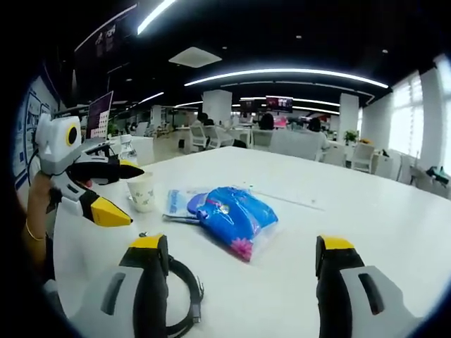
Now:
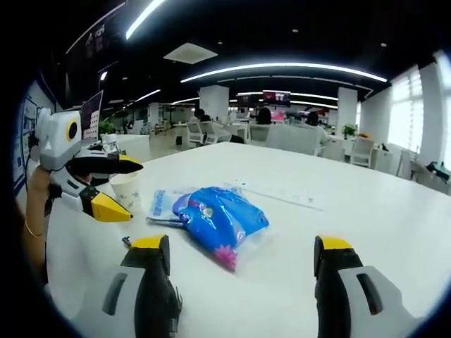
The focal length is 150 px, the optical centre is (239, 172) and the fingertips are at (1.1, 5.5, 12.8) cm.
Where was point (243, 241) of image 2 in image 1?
[257, 234]
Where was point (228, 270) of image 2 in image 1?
[243, 260]
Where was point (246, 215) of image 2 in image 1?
[260, 211]
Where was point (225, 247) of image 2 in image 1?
[242, 239]
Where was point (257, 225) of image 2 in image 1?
[269, 220]
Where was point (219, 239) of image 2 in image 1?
[236, 232]
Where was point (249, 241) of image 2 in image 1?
[262, 235]
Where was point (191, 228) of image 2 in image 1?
[208, 223]
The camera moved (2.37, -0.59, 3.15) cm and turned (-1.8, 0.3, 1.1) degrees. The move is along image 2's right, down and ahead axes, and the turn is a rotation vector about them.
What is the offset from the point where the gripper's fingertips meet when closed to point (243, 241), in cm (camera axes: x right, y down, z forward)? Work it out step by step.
Match in image 1: (257, 234)
Lens distortion: too large to triangulate
Depth by eye ≈ 17.5 cm
Right of the camera ≈ 0.5 cm
Down from the camera ≈ 8.8 cm
Offset = (right, down, depth) - fingertips = (0.5, 8.8, 17.5) - (1.1, 5.5, 12.8) = (-0.6, 3.3, 4.7) cm
Between the fingers? no
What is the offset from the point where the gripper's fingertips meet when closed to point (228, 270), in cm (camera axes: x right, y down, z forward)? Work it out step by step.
Match in image 1: (243, 260)
Lens distortion: too large to triangulate
Depth by eye ≈ 18.0 cm
Right of the camera ≈ -1.5 cm
Down from the camera ≈ 14.0 cm
Offset = (right, down, depth) - fingertips = (-1.5, 14.0, 18.0) - (1.1, 5.5, 12.8) = (-2.6, 8.5, 5.2) cm
Between the fingers? no
